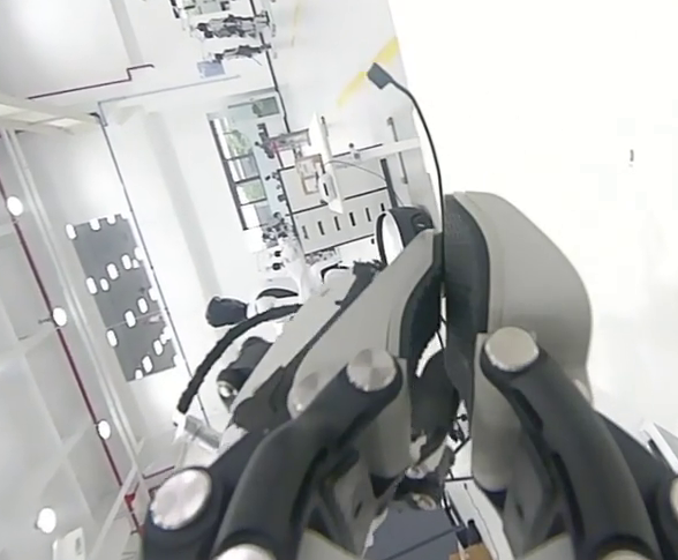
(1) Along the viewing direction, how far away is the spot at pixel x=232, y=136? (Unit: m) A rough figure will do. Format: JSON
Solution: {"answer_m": 6.21}
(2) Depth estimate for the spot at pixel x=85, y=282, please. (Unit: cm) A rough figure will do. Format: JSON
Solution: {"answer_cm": 685}
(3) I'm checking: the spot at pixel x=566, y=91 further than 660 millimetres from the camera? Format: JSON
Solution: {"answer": false}
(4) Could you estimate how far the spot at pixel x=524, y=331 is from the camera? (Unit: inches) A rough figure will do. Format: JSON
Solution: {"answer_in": 4}
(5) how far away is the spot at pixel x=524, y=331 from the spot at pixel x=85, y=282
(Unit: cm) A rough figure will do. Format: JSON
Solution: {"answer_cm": 736}
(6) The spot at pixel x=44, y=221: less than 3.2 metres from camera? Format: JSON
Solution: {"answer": false}
